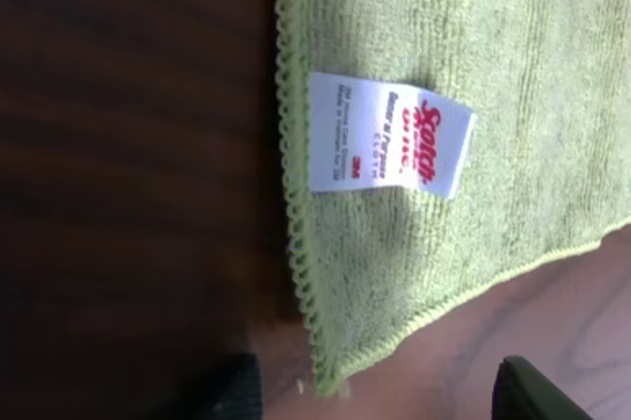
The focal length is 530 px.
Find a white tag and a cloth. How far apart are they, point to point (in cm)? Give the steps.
White tag: pixel (391, 131), depth ≈ 10.8 cm
Cloth: pixel (525, 4), depth ≈ 14.3 cm
Difference across the image ≈ 5.4 cm
Depth difference = 14.3 − 10.8 = 3.5 cm
Straight-line distance = √(difference across the image² + depth difference²) = √(5.4² + 3.5²) = 6.4 cm
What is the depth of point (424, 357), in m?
0.142
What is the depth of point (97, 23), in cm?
6.8
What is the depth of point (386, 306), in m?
0.116
